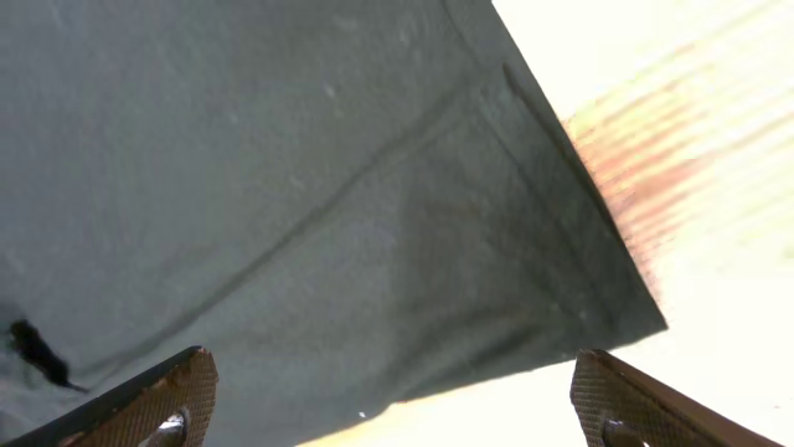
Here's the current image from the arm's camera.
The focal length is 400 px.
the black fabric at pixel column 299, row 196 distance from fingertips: 14.2 centimeters
